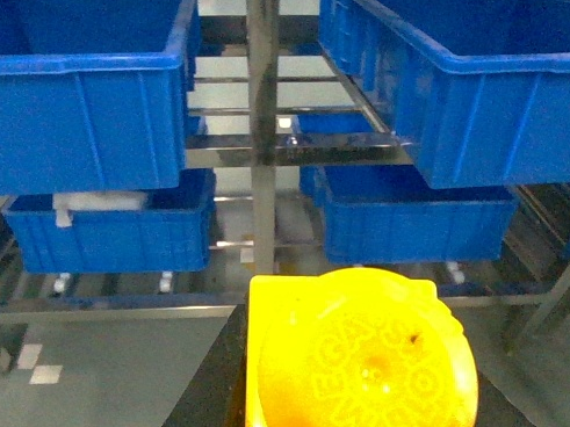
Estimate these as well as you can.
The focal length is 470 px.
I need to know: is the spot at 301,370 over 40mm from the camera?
Yes.
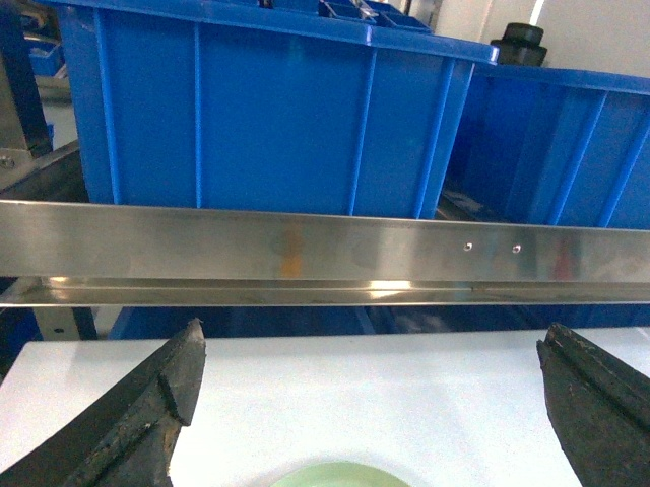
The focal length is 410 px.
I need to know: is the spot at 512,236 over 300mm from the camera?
Yes.
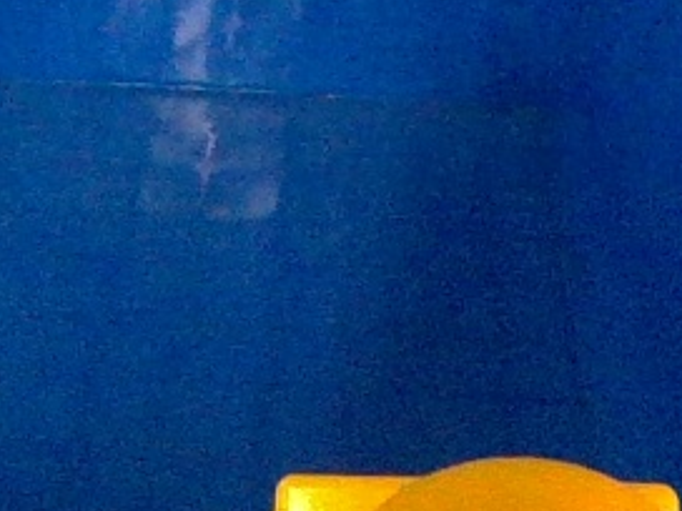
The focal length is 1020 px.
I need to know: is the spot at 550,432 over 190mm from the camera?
Yes.
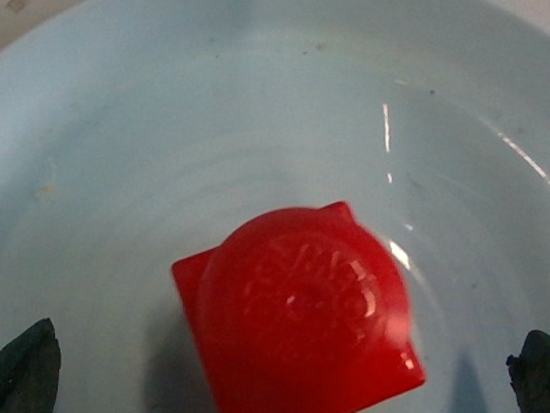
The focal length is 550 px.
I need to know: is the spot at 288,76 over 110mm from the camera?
Yes.
